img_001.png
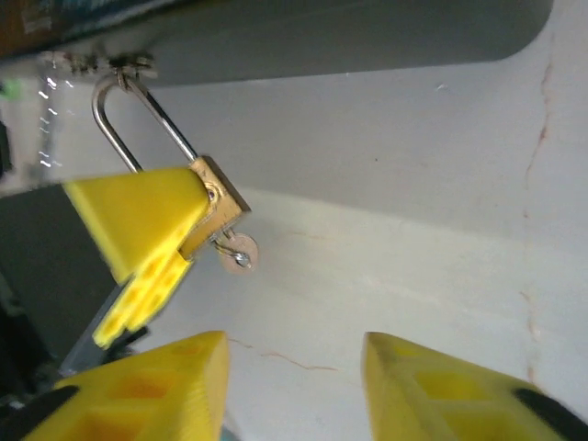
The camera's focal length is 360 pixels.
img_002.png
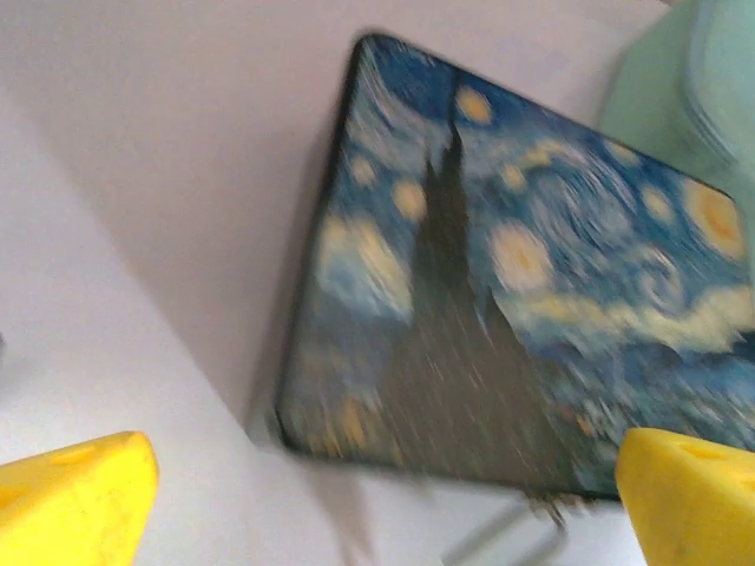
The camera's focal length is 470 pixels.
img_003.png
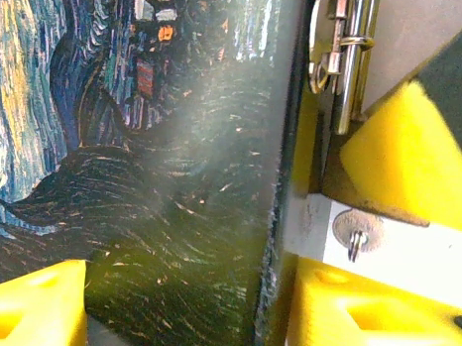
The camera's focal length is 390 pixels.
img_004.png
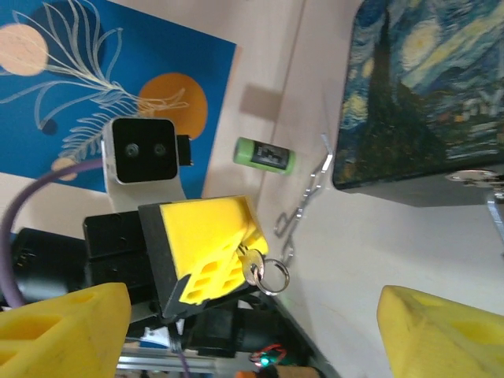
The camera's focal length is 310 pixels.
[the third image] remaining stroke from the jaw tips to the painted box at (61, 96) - 15 mm
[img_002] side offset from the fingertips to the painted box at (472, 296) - Right 34 mm
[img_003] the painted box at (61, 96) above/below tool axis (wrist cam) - Up 41 mm
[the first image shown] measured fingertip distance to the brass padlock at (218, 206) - 57 mm
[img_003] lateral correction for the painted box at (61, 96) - Left 29 mm
